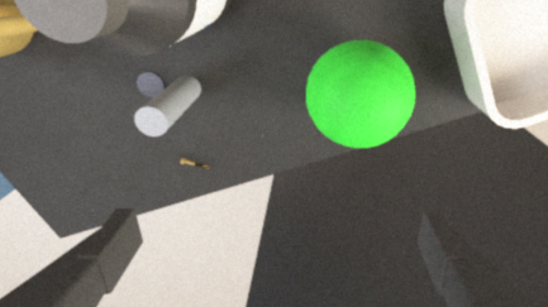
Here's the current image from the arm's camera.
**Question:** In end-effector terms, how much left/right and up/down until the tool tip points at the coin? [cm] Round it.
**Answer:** left by 11 centimetres, up by 1 centimetre

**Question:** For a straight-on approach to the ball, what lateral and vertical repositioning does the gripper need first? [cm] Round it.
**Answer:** right by 4 centimetres, up by 2 centimetres

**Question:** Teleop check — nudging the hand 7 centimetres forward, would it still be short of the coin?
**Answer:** yes

